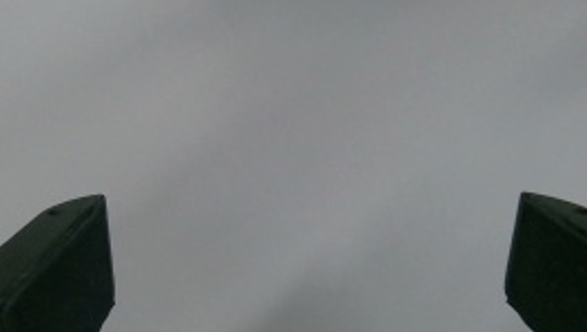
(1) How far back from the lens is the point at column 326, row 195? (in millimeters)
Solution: Roughly 168 millimeters
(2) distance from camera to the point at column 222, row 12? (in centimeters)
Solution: Roughly 23.2 centimeters
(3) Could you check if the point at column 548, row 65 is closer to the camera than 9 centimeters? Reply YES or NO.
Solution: NO
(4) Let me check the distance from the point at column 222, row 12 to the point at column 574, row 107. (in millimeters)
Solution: Roughly 153 millimeters
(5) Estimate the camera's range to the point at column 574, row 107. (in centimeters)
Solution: Roughly 18.0 centimeters
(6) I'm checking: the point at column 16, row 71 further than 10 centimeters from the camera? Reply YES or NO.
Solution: YES
